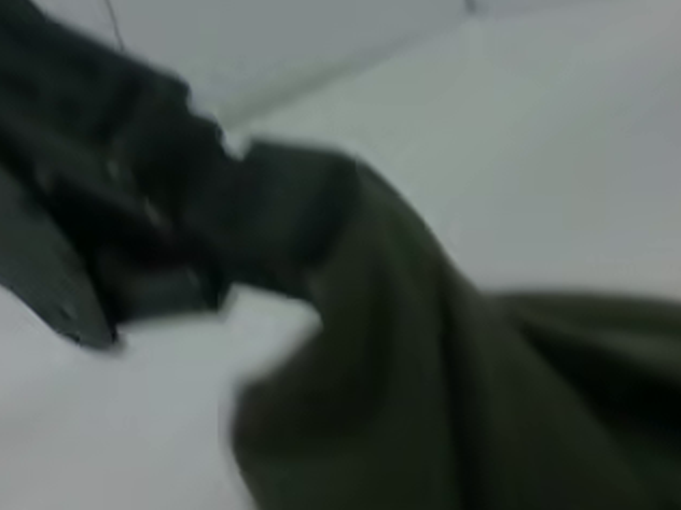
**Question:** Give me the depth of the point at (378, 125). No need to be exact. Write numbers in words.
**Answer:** one hundred one centimetres

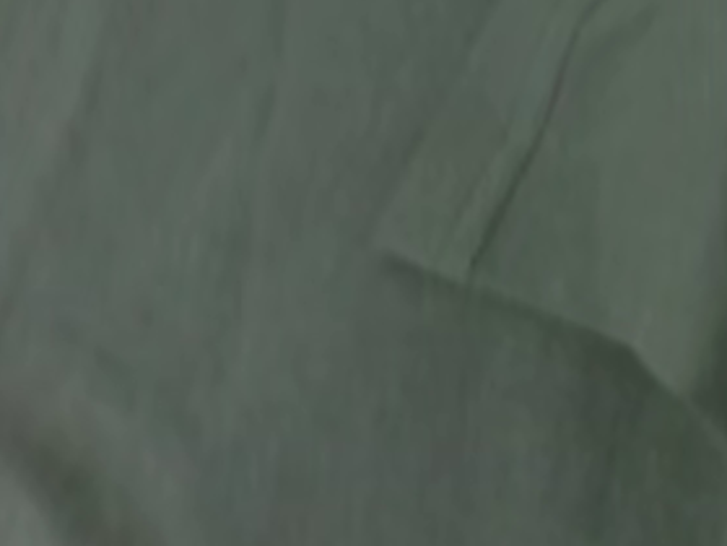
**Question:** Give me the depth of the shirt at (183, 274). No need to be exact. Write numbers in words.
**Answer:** twenty-nine centimetres

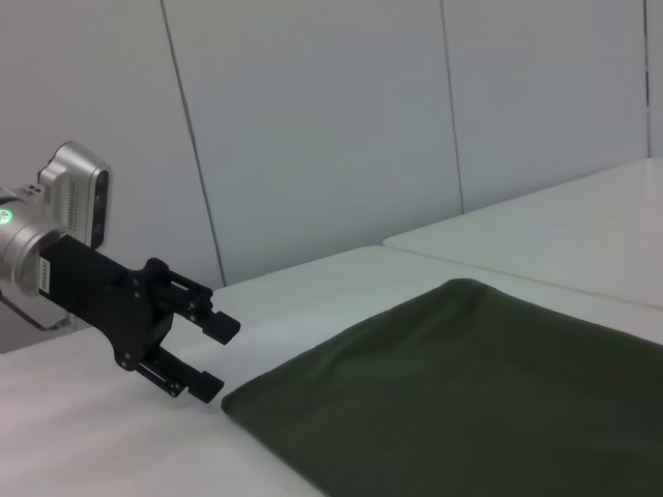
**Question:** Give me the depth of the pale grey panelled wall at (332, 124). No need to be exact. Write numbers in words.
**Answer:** eighty-four centimetres

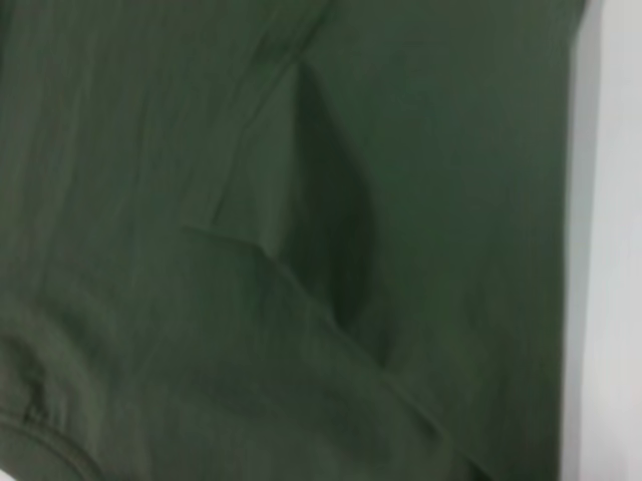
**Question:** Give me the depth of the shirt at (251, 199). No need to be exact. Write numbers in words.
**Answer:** twenty-seven centimetres

